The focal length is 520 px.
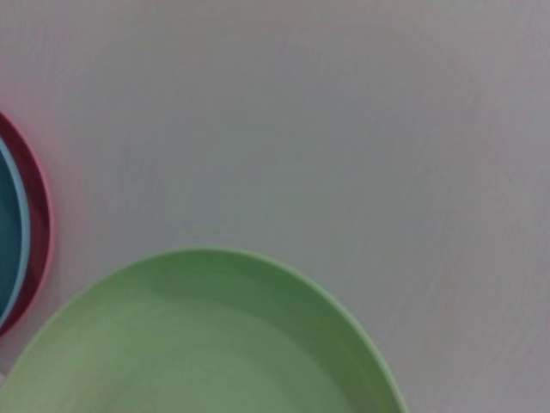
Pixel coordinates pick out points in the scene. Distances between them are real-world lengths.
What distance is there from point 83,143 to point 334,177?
16.8 centimetres

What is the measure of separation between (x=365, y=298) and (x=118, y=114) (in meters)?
0.200

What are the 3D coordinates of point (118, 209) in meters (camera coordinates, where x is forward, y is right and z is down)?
(0.353, -0.110, 0.001)

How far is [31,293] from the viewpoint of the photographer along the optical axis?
14.53 inches

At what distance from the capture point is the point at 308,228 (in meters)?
0.333

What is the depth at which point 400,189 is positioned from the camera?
12.52 inches

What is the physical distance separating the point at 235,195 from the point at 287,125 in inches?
2.24

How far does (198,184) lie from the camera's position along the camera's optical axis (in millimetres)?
341

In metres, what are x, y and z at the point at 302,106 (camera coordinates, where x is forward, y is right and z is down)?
(0.321, 0.014, -0.063)

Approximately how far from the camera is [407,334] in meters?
0.332

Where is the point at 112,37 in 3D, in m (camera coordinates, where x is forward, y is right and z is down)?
(0.331, -0.106, -0.107)

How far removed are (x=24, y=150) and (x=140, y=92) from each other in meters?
0.089

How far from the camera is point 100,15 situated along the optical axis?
1.077 ft

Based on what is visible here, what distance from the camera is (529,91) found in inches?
11.48

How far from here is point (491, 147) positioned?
301mm

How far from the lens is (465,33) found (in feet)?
0.965

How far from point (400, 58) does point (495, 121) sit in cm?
6.5

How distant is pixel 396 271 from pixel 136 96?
0.200 meters
